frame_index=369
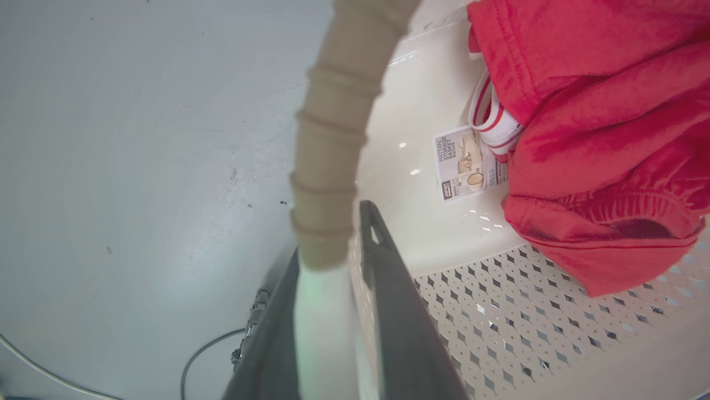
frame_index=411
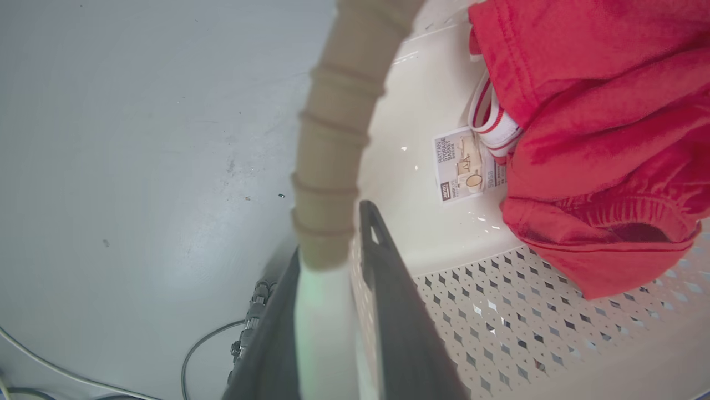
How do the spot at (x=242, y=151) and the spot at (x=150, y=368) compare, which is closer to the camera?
The spot at (x=242, y=151)
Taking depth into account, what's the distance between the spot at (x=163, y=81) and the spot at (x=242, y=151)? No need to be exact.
About 145 mm
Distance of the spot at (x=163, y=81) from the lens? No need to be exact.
About 379 mm
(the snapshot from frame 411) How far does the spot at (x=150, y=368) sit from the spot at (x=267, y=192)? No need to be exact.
About 404 mm
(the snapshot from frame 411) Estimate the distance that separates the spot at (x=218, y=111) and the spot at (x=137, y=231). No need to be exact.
About 231 mm
